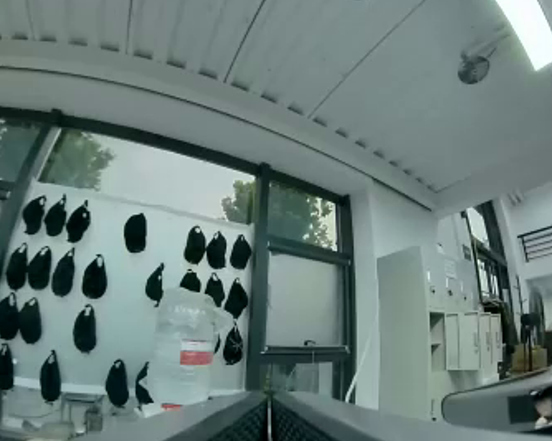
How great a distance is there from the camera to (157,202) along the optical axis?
5.375ft

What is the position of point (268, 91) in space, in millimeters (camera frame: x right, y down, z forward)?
(-49, -965, 1816)

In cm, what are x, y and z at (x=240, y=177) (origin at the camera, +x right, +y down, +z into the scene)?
(-28.9, -35.8, 206.0)

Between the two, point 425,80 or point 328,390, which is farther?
point 328,390

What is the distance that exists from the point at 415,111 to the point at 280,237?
4.930ft

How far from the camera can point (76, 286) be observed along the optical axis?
118.0cm

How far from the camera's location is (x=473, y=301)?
6.073ft

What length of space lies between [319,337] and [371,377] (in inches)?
19.83

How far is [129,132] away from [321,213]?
5.763ft

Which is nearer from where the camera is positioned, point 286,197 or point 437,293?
point 437,293

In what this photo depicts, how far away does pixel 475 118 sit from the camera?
1.788 m

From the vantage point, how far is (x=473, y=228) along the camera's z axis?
416.2cm

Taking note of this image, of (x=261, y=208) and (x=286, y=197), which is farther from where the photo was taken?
(x=286, y=197)

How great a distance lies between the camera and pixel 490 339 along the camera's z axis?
53.71 inches

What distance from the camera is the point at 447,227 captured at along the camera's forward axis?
301.4 cm

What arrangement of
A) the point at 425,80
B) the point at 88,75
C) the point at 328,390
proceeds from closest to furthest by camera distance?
the point at 88,75
the point at 425,80
the point at 328,390

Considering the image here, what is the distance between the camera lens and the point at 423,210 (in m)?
2.774

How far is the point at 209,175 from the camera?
6.312 feet

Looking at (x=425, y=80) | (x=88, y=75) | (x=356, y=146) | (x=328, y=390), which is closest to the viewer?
(x=88, y=75)

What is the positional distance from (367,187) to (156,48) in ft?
6.657

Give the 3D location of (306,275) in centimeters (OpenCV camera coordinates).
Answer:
(24.9, 43.4, 195.5)

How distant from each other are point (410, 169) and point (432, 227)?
78.9 cm

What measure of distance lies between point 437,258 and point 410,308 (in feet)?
1.512
